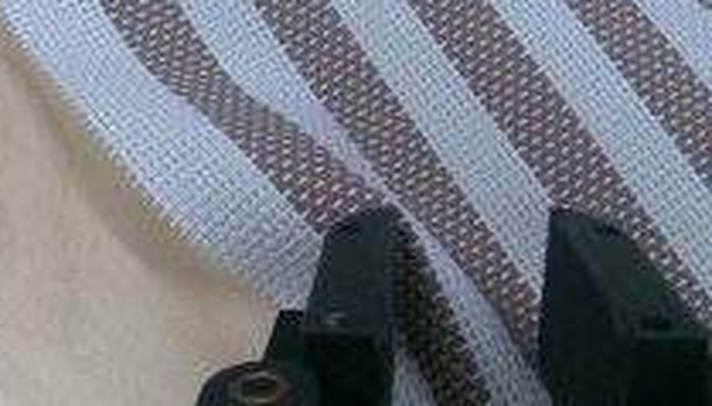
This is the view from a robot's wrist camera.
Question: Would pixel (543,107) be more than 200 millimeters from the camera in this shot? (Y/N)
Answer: N

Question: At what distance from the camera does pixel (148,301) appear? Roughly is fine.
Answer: 120 millimeters

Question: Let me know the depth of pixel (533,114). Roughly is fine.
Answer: 116 millimeters

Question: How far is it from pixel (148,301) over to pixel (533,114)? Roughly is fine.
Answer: 68 millimeters

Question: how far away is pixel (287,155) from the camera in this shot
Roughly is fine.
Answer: 110 millimeters

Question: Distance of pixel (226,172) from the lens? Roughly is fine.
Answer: 107 millimeters

